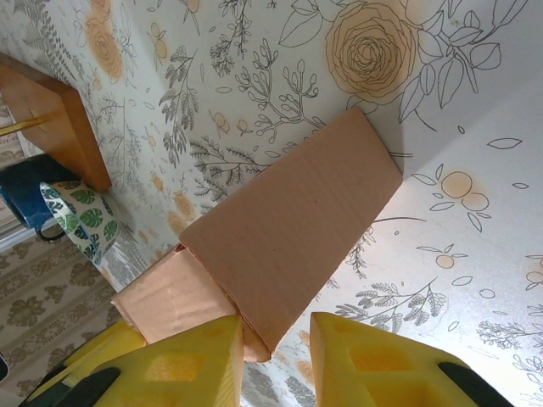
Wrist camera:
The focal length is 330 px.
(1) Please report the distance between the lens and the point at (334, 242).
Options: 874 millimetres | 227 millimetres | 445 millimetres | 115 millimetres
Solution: 115 millimetres
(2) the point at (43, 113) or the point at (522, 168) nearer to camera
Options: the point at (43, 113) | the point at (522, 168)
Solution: the point at (522, 168)
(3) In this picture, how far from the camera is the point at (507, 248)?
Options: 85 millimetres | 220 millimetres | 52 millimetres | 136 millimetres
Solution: 136 millimetres
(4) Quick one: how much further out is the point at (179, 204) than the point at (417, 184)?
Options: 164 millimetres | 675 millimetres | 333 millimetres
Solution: 164 millimetres
